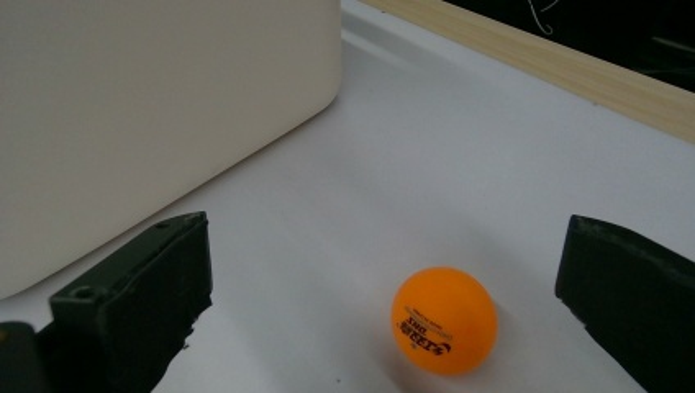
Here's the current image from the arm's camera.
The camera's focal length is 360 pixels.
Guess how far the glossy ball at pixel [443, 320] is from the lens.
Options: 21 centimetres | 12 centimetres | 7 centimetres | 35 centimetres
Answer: 12 centimetres
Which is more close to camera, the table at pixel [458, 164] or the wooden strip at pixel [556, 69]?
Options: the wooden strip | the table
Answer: the table
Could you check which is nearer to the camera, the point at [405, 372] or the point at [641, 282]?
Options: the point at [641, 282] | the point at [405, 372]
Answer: the point at [641, 282]
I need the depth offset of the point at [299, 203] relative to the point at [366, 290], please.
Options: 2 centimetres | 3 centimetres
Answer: 3 centimetres
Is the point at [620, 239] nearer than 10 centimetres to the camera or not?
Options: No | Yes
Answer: Yes
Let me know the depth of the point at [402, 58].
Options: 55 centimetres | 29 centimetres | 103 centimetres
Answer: 29 centimetres
